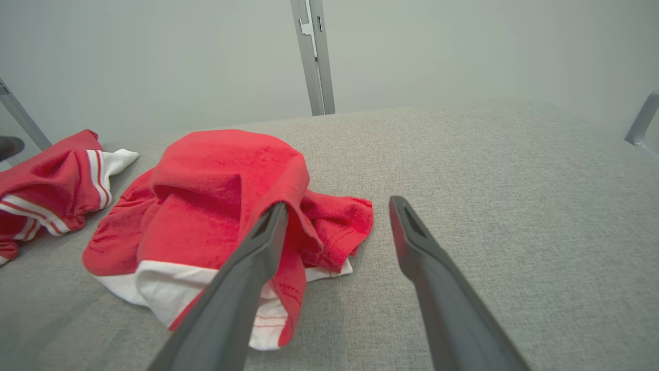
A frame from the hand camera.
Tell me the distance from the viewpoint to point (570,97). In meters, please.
0.715 meters
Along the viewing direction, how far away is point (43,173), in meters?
0.260 meters
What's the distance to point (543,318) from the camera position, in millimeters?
157 millimeters
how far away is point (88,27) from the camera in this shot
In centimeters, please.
66.5 centimeters
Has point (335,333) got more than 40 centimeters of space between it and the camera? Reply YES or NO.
NO
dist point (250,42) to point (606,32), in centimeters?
93.8 centimeters
